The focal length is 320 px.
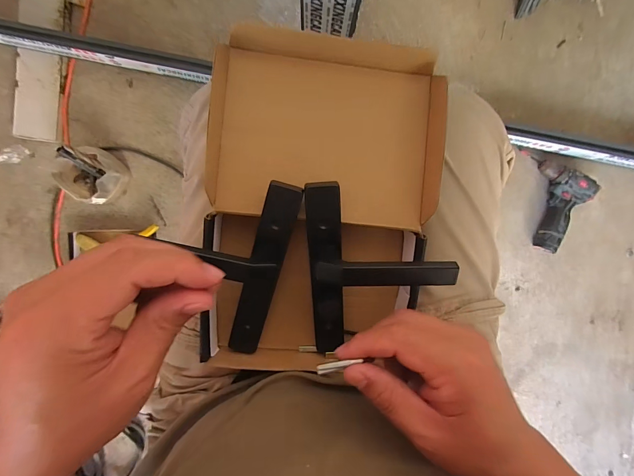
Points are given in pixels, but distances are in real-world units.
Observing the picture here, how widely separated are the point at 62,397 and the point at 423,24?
971 mm

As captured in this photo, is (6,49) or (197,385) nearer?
(197,385)

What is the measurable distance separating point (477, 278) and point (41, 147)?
99.2cm

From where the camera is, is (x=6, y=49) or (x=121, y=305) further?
(x=6, y=49)

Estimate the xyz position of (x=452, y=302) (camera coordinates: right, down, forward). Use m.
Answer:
(0.137, 0.065, 0.326)

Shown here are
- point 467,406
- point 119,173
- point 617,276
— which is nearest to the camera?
point 467,406

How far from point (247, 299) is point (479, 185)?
24.6 cm

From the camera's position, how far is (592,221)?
0.849 m

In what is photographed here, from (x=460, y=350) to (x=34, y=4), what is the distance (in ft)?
3.685

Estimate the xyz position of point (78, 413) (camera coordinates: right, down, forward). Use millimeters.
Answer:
(-121, 89, 164)

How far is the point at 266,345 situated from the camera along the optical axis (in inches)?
13.55

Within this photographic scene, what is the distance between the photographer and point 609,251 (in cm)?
86.5

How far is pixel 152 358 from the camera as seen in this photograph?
0.605 feet

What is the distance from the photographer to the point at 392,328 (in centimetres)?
22.8

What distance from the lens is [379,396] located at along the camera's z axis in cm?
22.8

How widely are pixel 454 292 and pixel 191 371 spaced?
0.293 m

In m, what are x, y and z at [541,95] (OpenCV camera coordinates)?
(0.577, -0.365, 0.833)

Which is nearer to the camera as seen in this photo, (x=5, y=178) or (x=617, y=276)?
(x=5, y=178)

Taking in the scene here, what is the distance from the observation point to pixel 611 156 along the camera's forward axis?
79.4 cm

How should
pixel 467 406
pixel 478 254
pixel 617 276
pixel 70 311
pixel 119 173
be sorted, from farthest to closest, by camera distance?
pixel 617 276
pixel 119 173
pixel 478 254
pixel 467 406
pixel 70 311

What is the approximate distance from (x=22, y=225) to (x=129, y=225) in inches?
10.86

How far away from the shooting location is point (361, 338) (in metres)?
0.237

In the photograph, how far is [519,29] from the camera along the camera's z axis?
82.4cm
